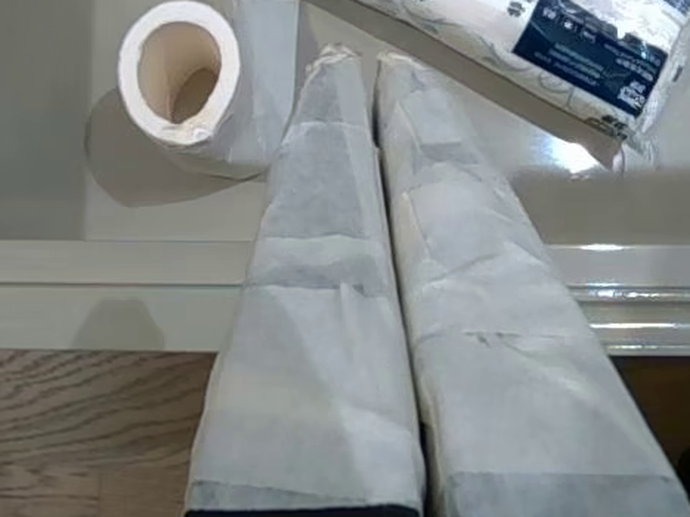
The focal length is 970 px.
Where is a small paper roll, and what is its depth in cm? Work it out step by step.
Pixel: (198, 121)
Opposite edges: (125, 111), (247, 78)
Apparent span = sqrt((247 - 125)**2 + (111 - 78)**2) = 126 px
True span ~ 5.2 cm
Depth = focal length * true span / apparent span = 970 * 5.2 / 126 = 40.0 cm
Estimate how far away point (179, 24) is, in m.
0.404
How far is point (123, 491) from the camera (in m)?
0.854
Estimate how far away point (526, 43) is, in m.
0.454
